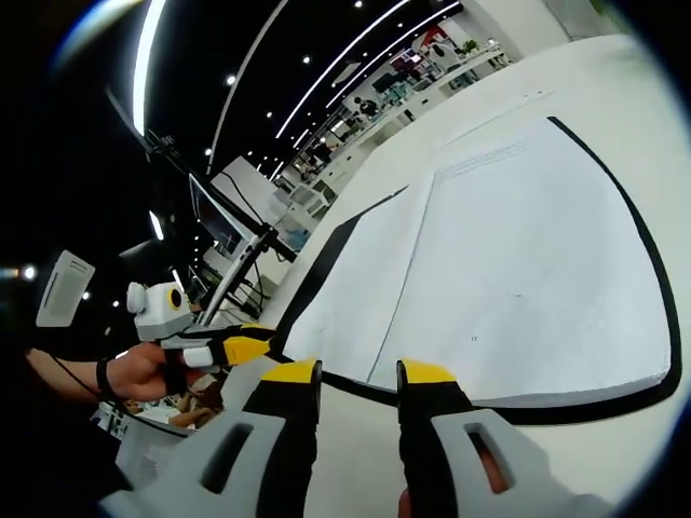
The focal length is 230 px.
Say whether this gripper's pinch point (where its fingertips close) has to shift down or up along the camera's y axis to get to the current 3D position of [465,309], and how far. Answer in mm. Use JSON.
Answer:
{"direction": "up", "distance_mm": 34}

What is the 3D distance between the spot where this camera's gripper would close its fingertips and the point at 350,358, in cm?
5.8

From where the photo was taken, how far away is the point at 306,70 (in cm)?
340.4

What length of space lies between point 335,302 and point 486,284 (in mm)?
187

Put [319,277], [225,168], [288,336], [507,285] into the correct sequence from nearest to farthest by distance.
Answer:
[507,285]
[288,336]
[319,277]
[225,168]

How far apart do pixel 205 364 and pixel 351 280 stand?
0.205m

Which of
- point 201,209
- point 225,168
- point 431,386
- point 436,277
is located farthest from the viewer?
point 225,168

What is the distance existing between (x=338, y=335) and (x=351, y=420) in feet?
0.297

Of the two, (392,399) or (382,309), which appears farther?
(382,309)

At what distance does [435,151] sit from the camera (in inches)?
15.25

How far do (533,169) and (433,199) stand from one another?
0.127m

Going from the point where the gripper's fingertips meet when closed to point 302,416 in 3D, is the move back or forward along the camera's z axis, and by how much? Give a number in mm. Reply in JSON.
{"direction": "back", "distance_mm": 69}

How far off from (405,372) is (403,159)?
1.765 ft

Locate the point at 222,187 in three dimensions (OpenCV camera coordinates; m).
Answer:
(-2.689, -1.579, 3.950)

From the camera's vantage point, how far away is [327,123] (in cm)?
496.9

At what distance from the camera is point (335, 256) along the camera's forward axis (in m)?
0.403

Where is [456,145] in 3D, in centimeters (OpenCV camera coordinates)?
(17.9, -20.9, 33.3)

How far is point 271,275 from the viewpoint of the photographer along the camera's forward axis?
1875mm

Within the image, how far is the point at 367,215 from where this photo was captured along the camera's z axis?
416 millimetres

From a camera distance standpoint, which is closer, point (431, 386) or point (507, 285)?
point (431, 386)

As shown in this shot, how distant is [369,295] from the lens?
0.743 ft

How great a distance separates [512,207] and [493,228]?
0.083ft

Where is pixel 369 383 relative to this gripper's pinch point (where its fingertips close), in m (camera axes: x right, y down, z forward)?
(0.007, 0.023, 0.020)

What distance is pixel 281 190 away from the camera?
373.6 cm

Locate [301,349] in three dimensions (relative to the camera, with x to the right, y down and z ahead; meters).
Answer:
(-0.063, 0.103, 0.257)

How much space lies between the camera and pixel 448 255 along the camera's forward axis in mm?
172

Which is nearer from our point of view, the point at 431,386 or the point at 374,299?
the point at 431,386
